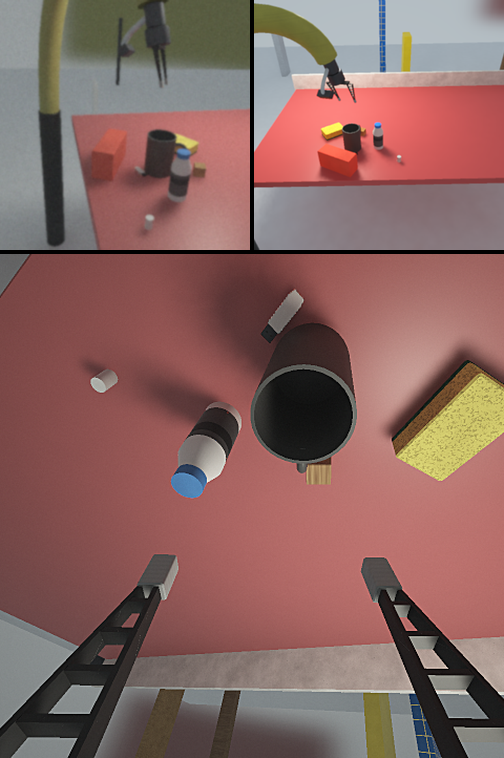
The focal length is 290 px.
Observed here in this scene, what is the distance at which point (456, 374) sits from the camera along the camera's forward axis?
26.3 cm

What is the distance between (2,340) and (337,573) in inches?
22.62

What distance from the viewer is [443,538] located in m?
0.420

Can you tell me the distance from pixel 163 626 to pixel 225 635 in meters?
0.192

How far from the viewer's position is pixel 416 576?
495 millimetres

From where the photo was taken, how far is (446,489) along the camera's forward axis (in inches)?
14.15

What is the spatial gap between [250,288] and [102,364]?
0.622 feet

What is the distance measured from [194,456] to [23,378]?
10.74 inches

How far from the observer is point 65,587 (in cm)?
81.2

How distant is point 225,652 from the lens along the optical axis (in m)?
0.954

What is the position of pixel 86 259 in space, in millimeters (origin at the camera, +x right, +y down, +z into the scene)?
(-149, -223, 272)

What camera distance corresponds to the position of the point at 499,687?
531mm

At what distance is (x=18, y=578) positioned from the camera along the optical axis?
0.829m

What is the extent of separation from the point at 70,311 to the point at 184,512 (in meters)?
0.290

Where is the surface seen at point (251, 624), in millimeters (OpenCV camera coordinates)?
(1, 317, 767)

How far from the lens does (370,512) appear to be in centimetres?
41.2

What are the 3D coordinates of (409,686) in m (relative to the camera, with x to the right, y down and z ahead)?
(0.348, 0.398, 0.615)
